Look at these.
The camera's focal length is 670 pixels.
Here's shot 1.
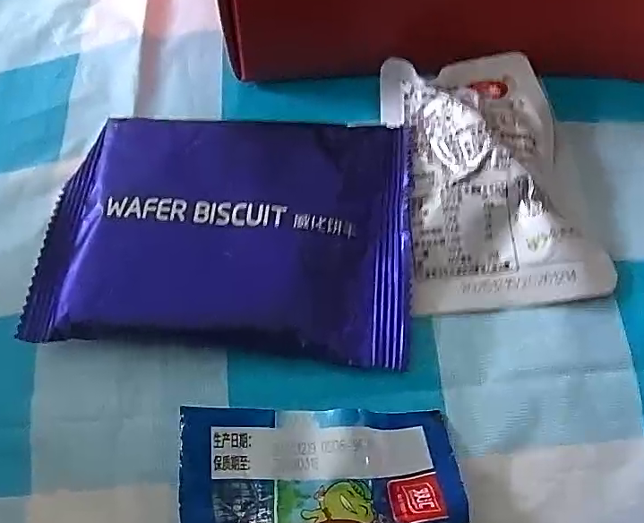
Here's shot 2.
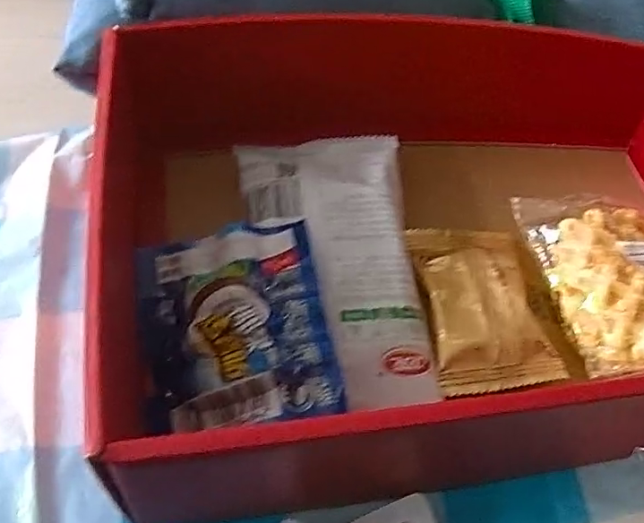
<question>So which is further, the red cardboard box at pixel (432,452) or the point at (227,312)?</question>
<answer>the point at (227,312)</answer>
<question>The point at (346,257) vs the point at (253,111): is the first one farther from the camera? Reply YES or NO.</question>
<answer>NO</answer>
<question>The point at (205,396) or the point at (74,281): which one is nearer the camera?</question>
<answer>the point at (205,396)</answer>
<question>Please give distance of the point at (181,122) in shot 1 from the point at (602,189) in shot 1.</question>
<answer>13.4 cm</answer>
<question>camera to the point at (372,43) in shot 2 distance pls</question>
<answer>28.5 cm</answer>
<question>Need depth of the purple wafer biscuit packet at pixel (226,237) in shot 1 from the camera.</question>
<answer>18.1 cm</answer>
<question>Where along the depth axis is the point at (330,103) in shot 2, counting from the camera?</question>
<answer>30.6 cm</answer>
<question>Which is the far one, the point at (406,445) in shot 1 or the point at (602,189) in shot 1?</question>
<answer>the point at (602,189) in shot 1</answer>
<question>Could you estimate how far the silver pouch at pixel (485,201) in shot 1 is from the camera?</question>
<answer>18.9 cm</answer>
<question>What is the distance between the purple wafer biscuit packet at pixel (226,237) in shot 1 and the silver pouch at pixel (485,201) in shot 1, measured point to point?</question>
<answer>7.4 cm</answer>
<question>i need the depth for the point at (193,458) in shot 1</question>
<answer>14.3 cm</answer>
